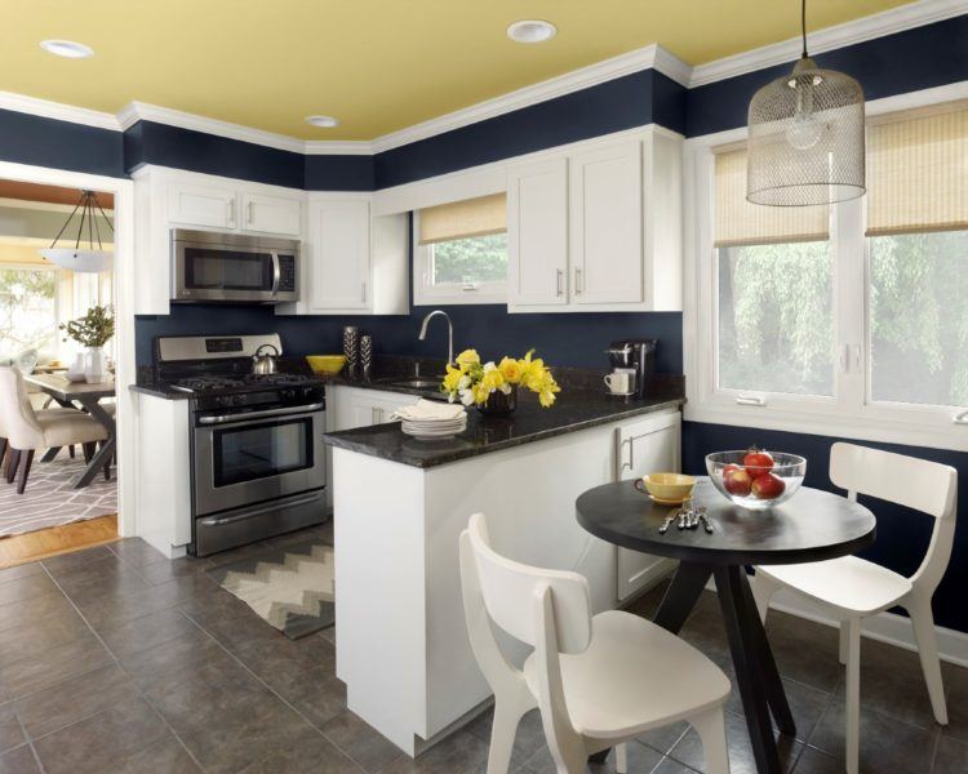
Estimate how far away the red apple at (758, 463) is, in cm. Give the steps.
Edges: (743, 463), (774, 463)
Real span ≈ 8.9 cm
Apparent span = 774 - 743 = 31 px
Focal length ≈ 660 px
Depth = focal length × real span / apparent span = 660 × 8.9 / 31 = 189.5 cm
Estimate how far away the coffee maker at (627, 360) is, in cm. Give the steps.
Edges: (640, 339), (640, 397)
Real span ≈ 28.7 cm
Apparent span = 397 - 339 = 58 px
Depth = focal length × real span / apparent span = 660 × 28.7 / 58 = 326.6 cm
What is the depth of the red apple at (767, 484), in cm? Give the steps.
Edges: (752, 486), (785, 486)
Real span ≈ 9.2 cm
Apparent span = 785 - 752 = 33 px
Depth = focal length × real span / apparent span = 660 × 9.2 / 33 = 184.0 cm
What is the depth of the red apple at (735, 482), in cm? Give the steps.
Edges: (737, 465), (737, 495)
Real span ≈ 8.6 cm
Apparent span = 495 - 465 = 30 px
Depth = focal length × real span / apparent span = 660 × 8.6 / 30 = 189.2 cm
